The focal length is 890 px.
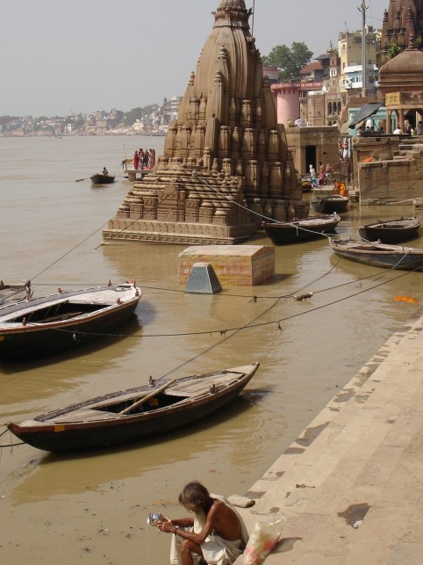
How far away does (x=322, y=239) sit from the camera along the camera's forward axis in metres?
27.6

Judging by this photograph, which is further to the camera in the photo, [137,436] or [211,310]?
[211,310]

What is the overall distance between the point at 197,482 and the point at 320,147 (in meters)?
39.0

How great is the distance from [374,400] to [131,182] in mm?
51008

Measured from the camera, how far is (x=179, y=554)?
640 cm

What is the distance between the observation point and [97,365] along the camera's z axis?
14186 mm

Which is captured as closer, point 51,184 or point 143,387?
point 143,387

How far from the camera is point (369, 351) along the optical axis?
1415cm

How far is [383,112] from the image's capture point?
53.6 meters

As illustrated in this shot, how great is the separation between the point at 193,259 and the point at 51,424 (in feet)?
35.9

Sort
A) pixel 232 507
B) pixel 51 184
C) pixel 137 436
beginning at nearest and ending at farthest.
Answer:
pixel 232 507 → pixel 137 436 → pixel 51 184

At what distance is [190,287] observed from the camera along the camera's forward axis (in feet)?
64.4

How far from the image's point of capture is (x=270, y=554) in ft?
19.5

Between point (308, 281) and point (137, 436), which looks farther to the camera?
point (308, 281)

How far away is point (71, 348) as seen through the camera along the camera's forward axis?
1480cm

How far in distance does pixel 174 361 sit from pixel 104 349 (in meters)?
1.59

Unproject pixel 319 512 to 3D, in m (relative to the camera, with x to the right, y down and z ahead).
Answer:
(0.81, 1.71, 6.65)

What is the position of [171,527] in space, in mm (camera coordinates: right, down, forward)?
(-279, 1708, 6229)

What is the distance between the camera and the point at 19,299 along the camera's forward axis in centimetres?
1675

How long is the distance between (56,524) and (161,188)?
2024 cm

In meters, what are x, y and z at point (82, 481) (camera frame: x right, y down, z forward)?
(-1.36, 2.08, 9.37)

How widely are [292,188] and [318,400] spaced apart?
62.6 feet

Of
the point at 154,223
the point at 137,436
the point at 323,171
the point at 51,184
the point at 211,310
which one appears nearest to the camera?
the point at 137,436
